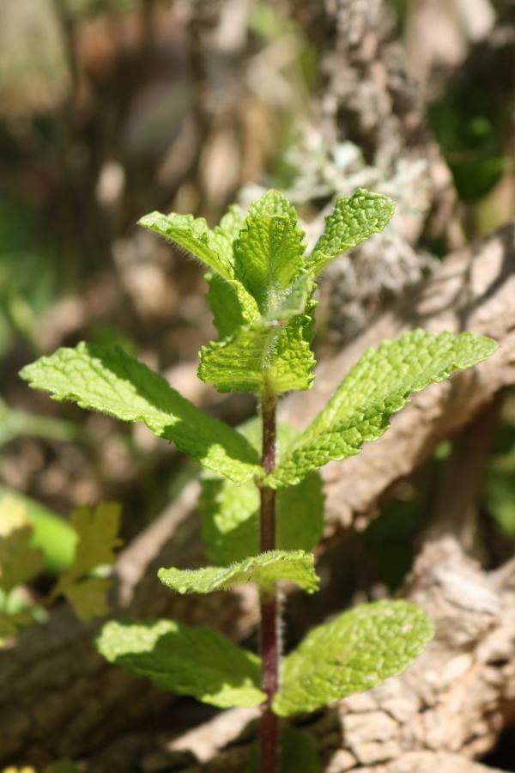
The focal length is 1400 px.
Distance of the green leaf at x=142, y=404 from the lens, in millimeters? 217 millimeters
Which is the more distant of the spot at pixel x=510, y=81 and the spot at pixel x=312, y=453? the spot at pixel x=510, y=81
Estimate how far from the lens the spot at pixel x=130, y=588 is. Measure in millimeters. 284 millimeters
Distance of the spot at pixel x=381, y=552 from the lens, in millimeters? 307 millimeters
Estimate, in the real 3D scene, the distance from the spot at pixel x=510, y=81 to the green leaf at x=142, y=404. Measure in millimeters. 135 millimeters
